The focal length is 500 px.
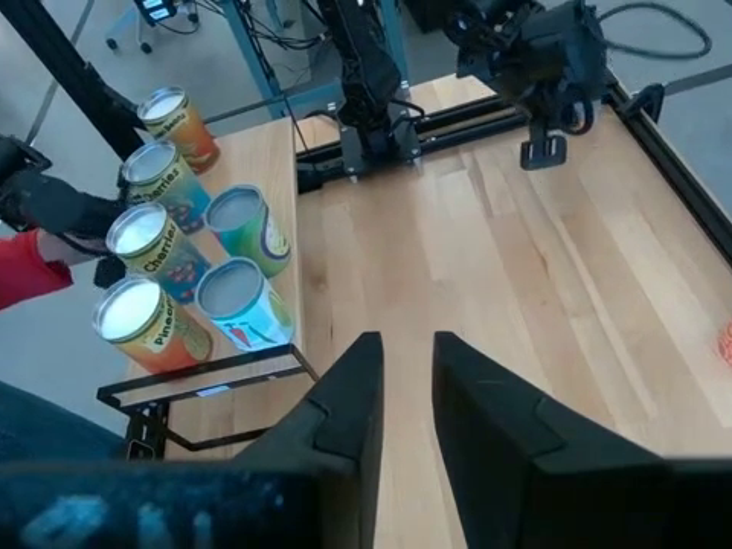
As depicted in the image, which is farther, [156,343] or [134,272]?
[134,272]

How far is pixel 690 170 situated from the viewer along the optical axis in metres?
0.657

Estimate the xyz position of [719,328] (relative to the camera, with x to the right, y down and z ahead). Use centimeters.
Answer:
(38.2, 5.9, 53.7)

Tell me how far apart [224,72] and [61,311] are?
5.299 feet

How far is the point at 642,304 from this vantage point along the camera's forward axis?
0.575 metres

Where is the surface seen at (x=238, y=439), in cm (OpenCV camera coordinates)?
(-15.7, 20.4, 60.2)

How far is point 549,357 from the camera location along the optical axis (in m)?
0.566

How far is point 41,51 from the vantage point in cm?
61.9

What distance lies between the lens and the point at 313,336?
2.174ft

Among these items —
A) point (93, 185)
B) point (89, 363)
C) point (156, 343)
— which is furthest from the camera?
point (93, 185)

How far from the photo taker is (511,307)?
0.616 meters

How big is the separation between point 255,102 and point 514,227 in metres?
2.200

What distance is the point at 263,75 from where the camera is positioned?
2.257m

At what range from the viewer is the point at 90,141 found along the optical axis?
9.336 ft

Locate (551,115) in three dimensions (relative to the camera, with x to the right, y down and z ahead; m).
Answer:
(0.216, -0.186, 0.577)

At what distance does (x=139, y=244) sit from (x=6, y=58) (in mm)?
4745

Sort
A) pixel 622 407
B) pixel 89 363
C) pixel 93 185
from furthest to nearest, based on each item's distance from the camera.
pixel 93 185, pixel 89 363, pixel 622 407

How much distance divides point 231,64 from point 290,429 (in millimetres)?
3183

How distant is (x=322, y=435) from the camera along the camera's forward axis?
0.061 m

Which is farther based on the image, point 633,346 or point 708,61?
point 708,61

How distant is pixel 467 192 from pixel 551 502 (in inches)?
28.26

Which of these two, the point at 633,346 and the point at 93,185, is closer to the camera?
the point at 633,346

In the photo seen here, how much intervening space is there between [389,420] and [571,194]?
1.317 ft
